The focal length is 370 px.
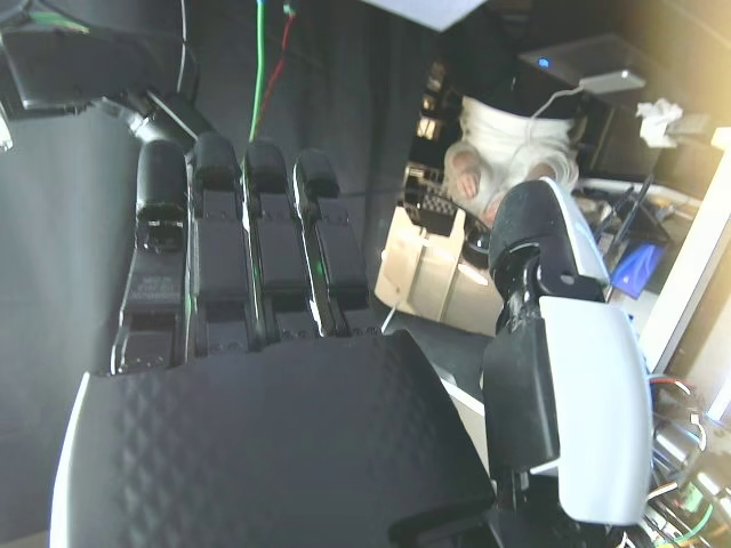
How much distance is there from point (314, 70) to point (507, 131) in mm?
806

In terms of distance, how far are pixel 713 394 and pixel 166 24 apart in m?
0.859

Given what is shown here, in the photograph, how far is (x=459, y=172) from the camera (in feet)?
4.560

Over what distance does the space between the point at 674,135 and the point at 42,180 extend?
132.2 centimetres

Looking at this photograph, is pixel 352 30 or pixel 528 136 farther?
pixel 528 136

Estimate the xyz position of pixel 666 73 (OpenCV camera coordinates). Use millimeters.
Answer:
(596, -443, 685)

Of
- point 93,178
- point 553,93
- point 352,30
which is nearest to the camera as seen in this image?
point 93,178

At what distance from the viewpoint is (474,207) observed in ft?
4.739

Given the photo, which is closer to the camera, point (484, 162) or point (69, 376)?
point (69, 376)

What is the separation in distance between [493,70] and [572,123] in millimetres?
369

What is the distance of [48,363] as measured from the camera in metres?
0.593

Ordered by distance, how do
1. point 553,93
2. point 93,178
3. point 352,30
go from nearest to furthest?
point 93,178 → point 352,30 → point 553,93

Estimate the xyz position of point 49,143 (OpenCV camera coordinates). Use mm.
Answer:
(-466, -223, 506)

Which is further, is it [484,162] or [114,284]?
[484,162]

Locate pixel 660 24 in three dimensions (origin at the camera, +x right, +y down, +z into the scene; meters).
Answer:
(0.505, -0.469, 0.587)

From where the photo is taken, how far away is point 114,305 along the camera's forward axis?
2.065ft

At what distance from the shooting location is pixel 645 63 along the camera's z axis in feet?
2.194

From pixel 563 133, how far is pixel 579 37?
0.653 m

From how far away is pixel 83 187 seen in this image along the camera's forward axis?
549mm

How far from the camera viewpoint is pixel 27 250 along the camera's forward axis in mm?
531

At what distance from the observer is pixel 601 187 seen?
146.1cm

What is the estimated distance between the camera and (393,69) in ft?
2.847

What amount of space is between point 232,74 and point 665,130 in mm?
1023
